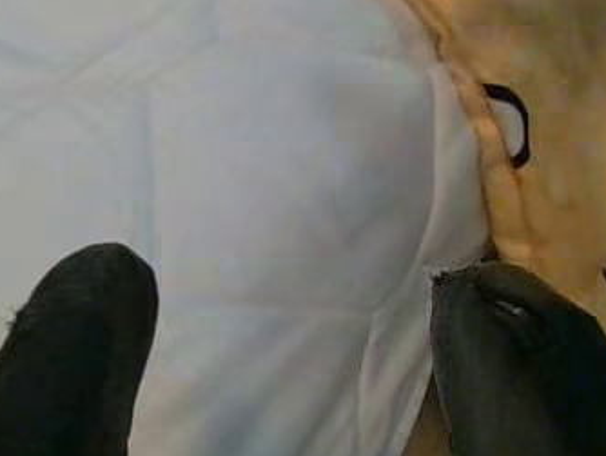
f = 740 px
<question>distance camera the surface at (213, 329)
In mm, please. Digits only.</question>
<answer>244</answer>
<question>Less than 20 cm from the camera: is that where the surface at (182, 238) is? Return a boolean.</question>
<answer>false</answer>
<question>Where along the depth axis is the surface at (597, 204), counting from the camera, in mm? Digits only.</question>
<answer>378</answer>
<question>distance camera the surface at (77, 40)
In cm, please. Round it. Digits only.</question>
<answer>27</answer>
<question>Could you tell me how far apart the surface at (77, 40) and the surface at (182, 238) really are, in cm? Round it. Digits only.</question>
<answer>9</answer>
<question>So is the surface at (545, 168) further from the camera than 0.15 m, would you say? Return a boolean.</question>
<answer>true</answer>
